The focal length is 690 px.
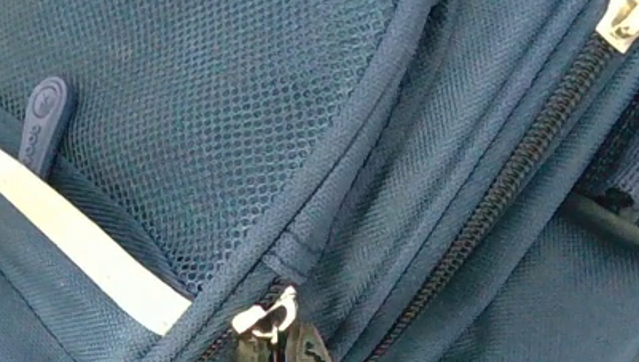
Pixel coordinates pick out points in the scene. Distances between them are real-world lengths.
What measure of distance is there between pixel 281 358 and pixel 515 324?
0.163 feet

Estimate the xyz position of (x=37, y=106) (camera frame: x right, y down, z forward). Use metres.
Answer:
(-0.070, -0.018, 0.169)

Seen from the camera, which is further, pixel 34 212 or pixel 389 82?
pixel 34 212

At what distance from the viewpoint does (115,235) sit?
14.9cm

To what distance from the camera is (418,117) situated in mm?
133

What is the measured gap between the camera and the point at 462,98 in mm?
130

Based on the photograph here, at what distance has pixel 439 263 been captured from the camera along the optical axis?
0.418 ft

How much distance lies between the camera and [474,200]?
12.7 cm

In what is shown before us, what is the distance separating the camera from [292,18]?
0.463 ft

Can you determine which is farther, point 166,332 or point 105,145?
point 105,145

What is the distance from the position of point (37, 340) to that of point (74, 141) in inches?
1.89

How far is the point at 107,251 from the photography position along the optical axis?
0.144 m

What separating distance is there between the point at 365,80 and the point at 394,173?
0.018m

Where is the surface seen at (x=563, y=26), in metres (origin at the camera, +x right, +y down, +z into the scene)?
(0.044, -0.027, 0.130)

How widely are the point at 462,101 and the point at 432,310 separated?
39mm

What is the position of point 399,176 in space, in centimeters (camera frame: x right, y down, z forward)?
(1.5, -0.1, 13.1)

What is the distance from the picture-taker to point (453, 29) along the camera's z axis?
137 mm

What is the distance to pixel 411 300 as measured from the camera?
0.417ft

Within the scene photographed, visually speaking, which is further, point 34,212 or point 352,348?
point 34,212

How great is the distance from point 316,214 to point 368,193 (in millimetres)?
11

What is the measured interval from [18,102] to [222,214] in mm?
75
